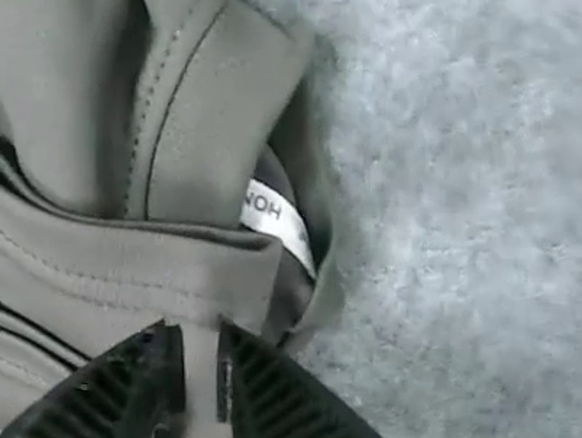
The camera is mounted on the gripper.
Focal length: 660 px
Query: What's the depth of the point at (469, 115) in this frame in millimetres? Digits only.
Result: 141
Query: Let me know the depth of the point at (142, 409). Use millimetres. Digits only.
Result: 109
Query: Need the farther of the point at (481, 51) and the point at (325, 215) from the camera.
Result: point at (325, 215)
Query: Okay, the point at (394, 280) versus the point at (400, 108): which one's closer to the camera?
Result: point at (400, 108)
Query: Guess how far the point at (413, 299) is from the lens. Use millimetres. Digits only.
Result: 167
